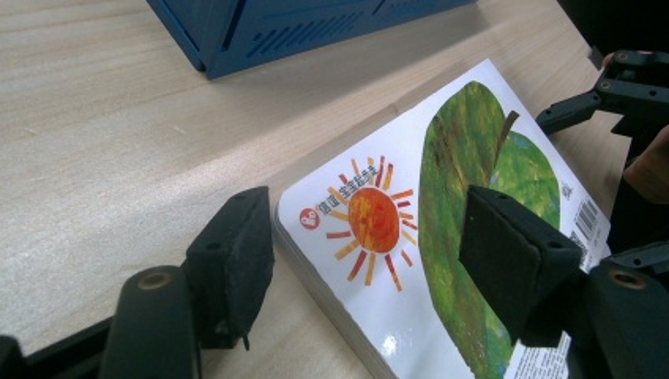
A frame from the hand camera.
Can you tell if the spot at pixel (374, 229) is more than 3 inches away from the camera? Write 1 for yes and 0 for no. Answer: 1
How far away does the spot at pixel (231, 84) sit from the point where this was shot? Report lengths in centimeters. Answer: 12.4 centimeters from the camera.
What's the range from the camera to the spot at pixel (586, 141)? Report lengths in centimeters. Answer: Maybe 28.3 centimeters.
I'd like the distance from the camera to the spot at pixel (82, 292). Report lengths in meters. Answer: 0.081 meters.
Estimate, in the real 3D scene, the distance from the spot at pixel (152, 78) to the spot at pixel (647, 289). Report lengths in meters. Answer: About 0.134 meters apart.
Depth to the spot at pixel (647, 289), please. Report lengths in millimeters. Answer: Its depth is about 58 millimeters.
